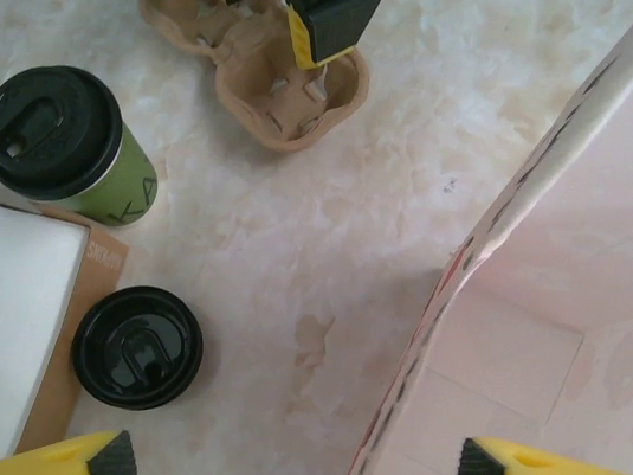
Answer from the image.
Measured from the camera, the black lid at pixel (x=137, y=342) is 34.8 centimetres away.
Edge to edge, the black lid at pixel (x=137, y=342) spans 8.8 centimetres.
